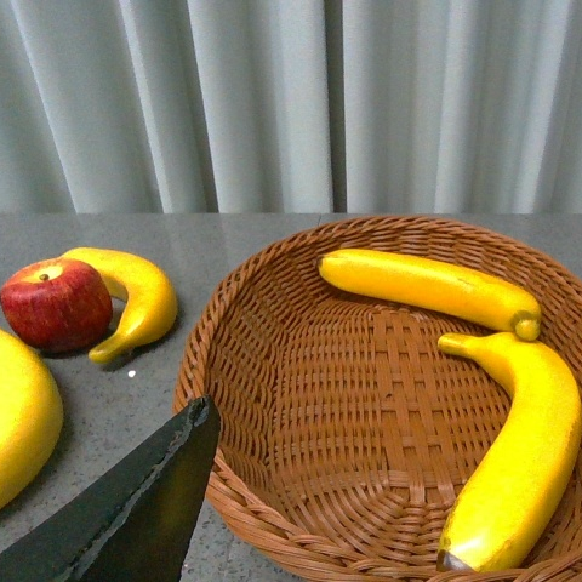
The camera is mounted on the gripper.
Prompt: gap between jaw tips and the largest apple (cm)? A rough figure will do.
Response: 33 centimetres

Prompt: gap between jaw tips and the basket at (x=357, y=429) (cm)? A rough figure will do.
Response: 20 centimetres

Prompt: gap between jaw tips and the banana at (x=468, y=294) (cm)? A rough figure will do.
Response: 27 centimetres

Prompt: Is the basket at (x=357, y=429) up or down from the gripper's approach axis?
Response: down

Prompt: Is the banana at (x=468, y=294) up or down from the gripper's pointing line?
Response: down

